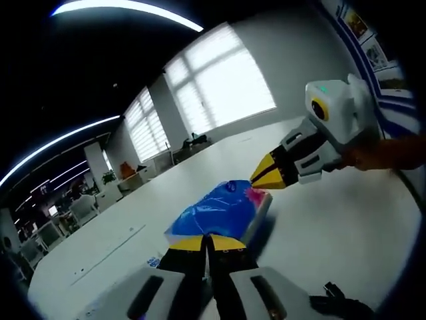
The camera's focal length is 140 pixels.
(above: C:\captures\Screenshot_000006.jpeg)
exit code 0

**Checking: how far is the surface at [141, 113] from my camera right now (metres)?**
3.5 m

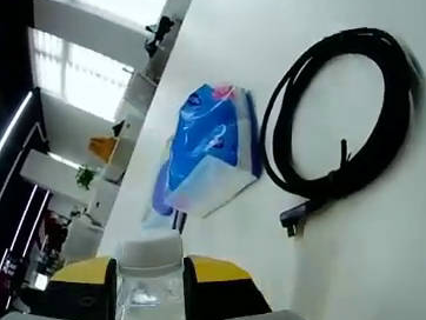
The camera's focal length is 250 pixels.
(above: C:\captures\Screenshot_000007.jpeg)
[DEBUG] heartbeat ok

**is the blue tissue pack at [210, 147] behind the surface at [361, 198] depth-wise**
Yes

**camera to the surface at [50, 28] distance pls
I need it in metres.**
2.5 m

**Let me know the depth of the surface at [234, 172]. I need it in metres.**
0.2 m

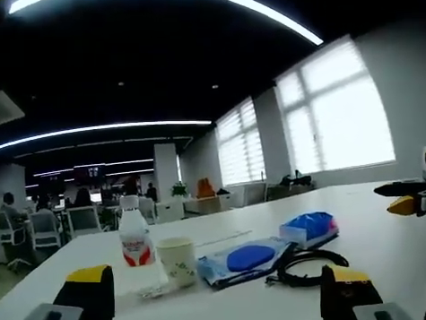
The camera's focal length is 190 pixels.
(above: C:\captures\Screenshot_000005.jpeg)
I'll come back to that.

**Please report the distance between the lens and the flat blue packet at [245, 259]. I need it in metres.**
0.3 m

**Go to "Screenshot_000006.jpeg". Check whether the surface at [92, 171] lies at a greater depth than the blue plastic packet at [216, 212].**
Yes

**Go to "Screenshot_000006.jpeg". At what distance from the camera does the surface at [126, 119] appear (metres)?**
4.1 m

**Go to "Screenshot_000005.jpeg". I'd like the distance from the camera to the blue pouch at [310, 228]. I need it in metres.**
0.4 m

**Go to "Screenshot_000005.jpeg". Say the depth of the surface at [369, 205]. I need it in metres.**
0.6 m

